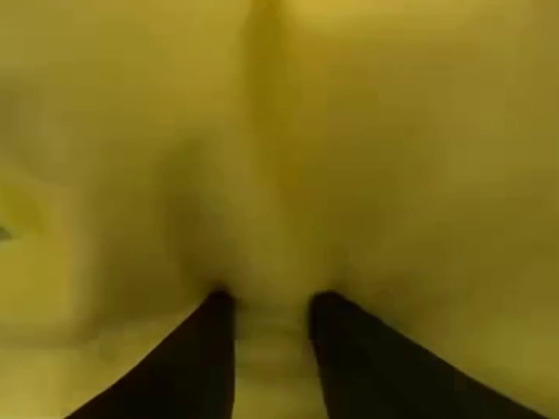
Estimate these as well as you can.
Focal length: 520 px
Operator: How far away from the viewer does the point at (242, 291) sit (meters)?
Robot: 0.110
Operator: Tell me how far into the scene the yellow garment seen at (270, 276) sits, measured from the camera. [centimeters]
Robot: 10.8
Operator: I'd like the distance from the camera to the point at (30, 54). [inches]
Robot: 3.9
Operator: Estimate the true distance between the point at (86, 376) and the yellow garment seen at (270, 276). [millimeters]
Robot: 55
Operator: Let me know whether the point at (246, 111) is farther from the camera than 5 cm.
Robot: yes
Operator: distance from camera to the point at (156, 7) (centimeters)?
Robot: 9.7
